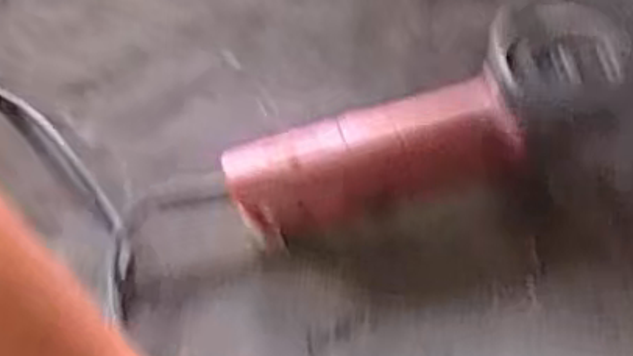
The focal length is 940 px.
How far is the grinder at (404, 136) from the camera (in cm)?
64.6
